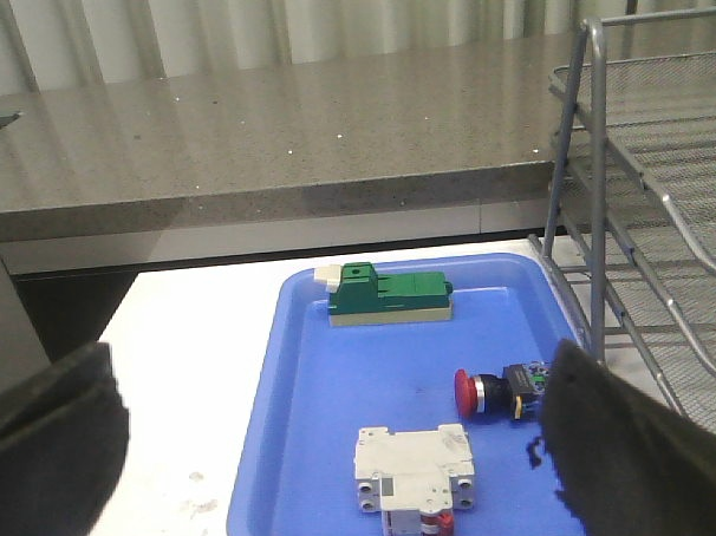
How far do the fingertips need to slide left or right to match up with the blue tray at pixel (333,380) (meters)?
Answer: 0.001m to the left
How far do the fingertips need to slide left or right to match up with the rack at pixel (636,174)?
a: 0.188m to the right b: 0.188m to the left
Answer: a
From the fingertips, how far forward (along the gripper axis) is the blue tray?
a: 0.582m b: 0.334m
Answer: b
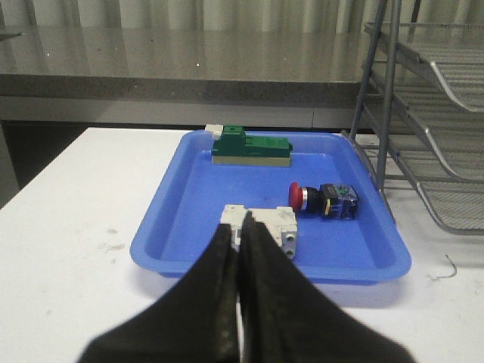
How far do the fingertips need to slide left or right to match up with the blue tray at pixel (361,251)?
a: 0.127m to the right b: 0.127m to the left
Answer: a
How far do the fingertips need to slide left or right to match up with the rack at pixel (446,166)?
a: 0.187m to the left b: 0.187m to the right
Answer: b
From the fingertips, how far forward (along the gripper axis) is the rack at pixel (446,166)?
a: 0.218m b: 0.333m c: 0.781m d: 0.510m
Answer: a
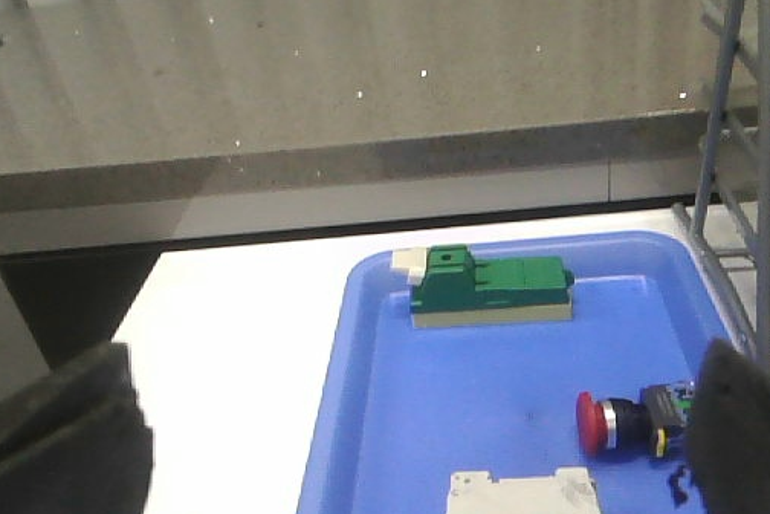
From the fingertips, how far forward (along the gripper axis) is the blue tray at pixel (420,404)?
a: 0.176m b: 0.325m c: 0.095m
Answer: b
